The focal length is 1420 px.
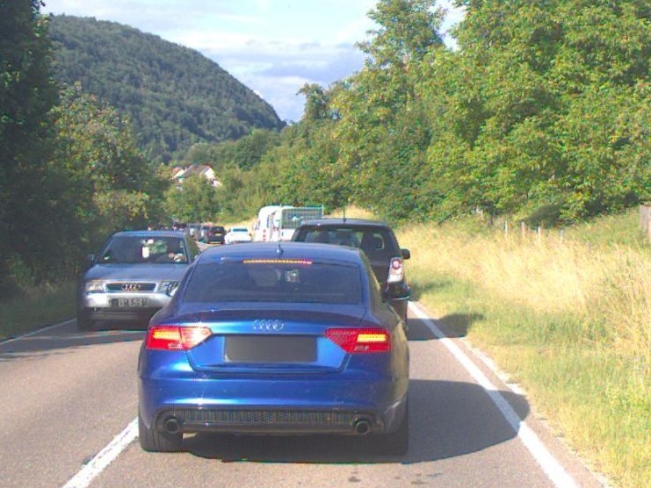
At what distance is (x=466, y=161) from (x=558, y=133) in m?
5.07

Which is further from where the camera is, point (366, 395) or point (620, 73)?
point (620, 73)

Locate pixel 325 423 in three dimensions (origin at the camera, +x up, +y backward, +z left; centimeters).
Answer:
(-105, -874, 0)

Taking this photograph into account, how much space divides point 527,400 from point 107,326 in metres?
10.4

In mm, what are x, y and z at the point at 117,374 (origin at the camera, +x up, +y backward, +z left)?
(-1273, -14668, 2123)

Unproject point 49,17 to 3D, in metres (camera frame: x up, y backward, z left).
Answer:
(3.35, -22.12, 4.26)

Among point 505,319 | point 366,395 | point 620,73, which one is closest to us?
point 366,395

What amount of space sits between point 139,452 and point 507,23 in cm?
4021

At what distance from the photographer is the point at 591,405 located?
11532 mm

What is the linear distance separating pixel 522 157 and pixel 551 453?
123 feet

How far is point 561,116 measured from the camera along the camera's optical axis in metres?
47.3

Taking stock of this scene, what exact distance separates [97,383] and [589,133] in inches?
1356

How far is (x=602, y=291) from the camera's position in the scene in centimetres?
2260

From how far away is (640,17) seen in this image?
5469 cm

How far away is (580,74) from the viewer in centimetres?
4894

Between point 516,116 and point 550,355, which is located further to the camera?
point 516,116

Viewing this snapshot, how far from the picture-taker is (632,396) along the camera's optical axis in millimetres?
11504

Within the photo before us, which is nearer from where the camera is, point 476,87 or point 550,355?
point 550,355

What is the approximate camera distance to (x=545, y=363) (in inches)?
606

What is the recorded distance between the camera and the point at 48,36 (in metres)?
22.1

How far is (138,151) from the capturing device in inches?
1959

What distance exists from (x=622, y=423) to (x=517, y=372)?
4962mm

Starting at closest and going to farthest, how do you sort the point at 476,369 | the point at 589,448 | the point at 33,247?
the point at 589,448 < the point at 476,369 < the point at 33,247
